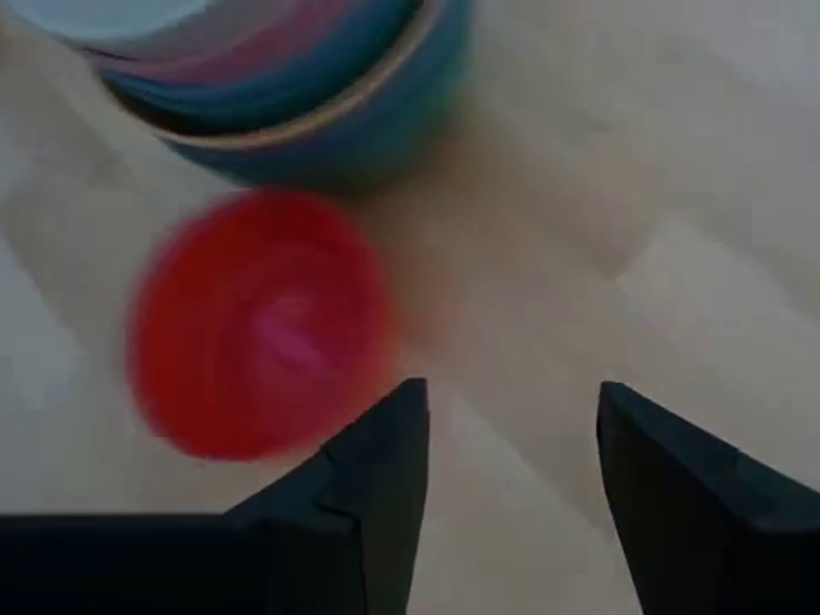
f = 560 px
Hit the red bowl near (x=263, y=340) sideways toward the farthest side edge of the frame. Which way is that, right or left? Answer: right
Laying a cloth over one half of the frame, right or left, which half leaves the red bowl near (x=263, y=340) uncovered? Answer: right
